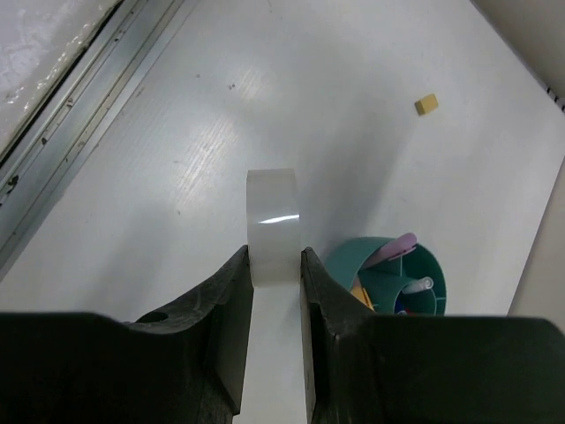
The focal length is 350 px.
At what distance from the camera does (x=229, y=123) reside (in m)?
0.418

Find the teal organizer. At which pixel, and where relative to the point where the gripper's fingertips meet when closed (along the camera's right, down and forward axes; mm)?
(342, 262), offset (67, 44, 263)

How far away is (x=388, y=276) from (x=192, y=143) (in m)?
0.276

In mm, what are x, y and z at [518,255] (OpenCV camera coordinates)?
(425, 86, 638)

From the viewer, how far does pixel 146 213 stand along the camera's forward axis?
0.380 metres

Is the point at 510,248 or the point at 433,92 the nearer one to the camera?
the point at 433,92

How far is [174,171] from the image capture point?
392 mm

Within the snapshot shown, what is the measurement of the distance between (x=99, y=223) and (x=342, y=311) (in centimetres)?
35.2

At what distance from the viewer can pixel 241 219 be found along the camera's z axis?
0.423 m

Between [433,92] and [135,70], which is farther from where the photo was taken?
[433,92]

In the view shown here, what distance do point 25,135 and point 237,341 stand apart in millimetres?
355

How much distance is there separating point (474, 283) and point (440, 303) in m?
0.202

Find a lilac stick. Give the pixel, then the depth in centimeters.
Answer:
(398,243), 35.6 centimeters

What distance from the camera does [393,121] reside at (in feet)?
1.701

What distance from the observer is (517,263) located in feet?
2.089

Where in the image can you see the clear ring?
(274,208)

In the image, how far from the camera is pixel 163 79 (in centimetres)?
38.7

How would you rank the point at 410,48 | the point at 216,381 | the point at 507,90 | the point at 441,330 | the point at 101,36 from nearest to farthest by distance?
the point at 441,330 → the point at 216,381 → the point at 101,36 → the point at 410,48 → the point at 507,90

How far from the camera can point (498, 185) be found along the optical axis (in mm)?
615

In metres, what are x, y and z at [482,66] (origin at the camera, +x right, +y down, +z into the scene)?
(0.336, -0.249, 0.599)
